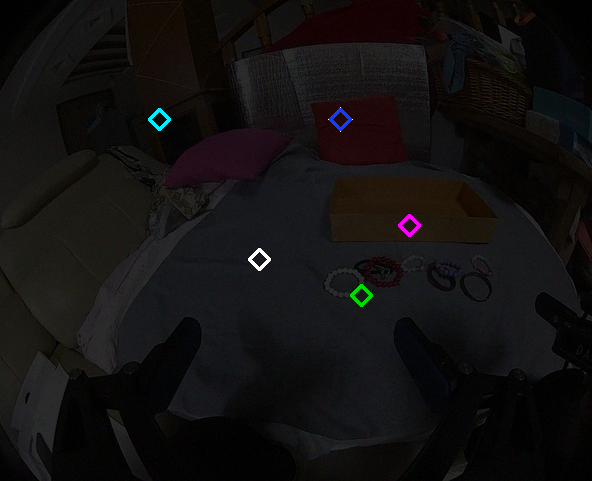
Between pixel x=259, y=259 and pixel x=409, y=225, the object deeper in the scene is pixel x=259, y=259.
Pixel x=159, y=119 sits 84.5 centimeters from the camera.
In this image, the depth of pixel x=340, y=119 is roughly 90.0 centimeters.
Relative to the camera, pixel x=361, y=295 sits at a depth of 33.7 centimeters.
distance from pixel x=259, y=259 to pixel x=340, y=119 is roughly 82.1 centimeters
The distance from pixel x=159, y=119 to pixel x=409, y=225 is 118.9 centimeters.
